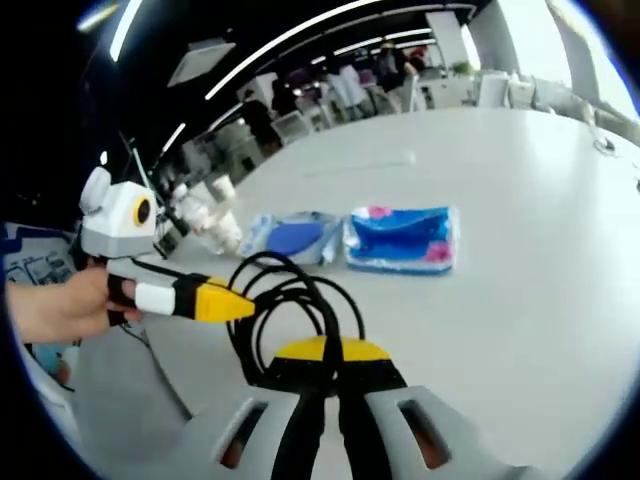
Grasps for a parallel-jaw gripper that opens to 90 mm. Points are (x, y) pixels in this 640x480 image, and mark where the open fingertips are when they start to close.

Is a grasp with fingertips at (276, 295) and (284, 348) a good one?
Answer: No

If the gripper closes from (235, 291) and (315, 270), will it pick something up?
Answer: Yes

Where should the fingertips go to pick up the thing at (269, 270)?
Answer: [[268, 293], [273, 264]]

